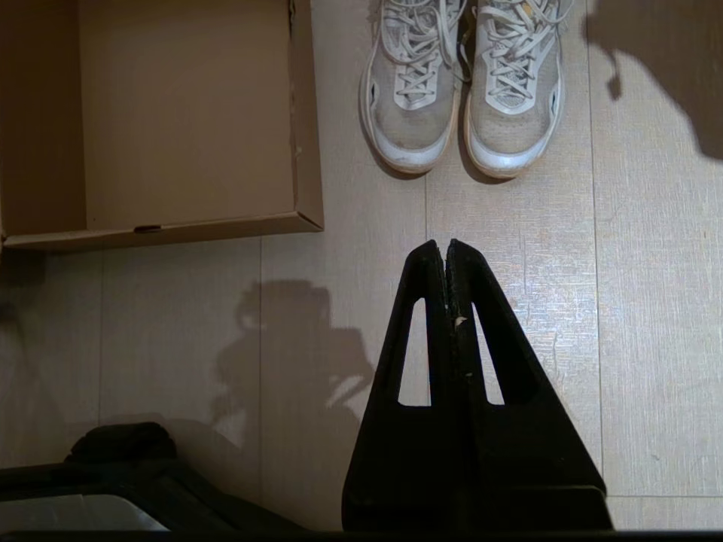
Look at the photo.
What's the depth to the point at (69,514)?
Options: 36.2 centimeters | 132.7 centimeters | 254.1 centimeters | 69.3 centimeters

36.2 centimeters

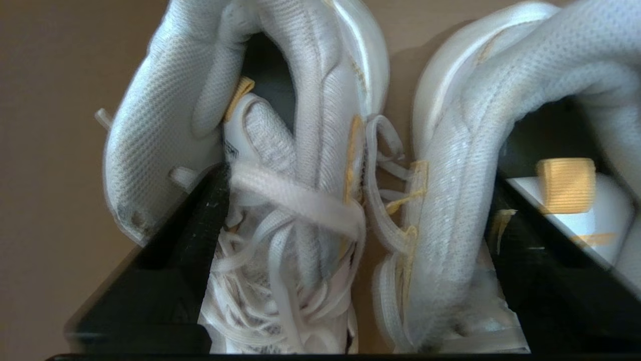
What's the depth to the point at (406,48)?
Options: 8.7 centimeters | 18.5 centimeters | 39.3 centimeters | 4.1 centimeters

18.5 centimeters

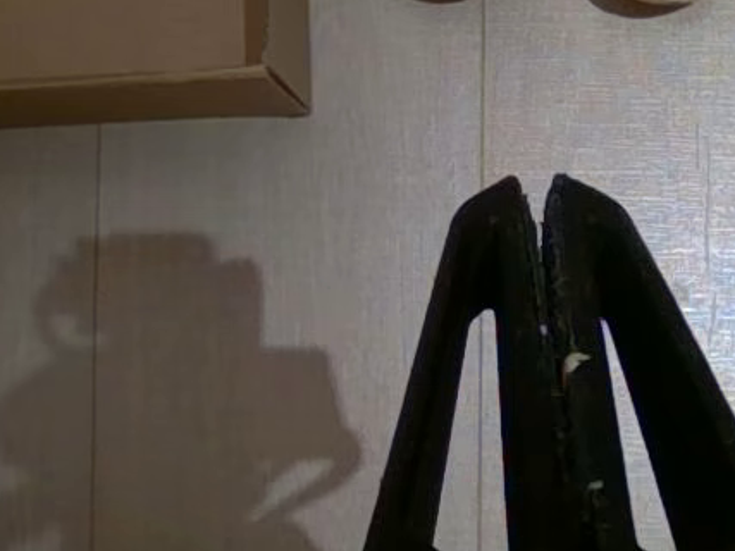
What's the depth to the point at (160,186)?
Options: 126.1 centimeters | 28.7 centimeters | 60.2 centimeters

60.2 centimeters

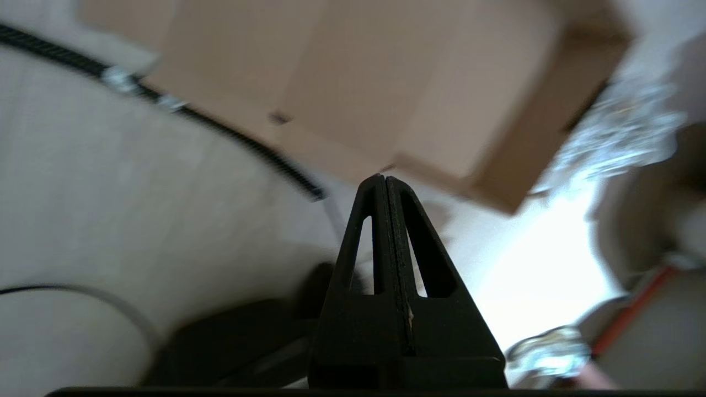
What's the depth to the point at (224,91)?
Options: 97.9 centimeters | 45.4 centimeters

45.4 centimeters

